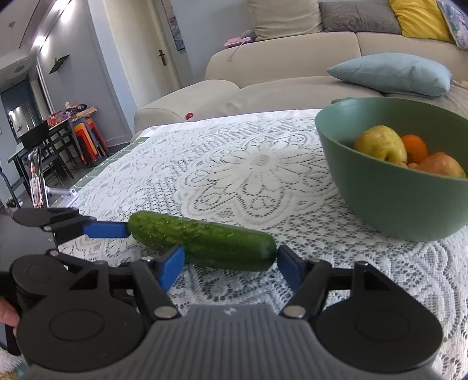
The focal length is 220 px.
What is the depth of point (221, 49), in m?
1.328
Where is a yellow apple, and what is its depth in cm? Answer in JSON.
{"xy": [379, 141], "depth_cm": 17.1}
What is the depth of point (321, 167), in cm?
26.3
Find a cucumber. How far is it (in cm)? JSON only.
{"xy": [216, 245], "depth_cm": 13.8}
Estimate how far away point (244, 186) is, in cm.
27.1
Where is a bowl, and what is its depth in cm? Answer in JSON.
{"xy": [407, 203], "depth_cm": 10.2}
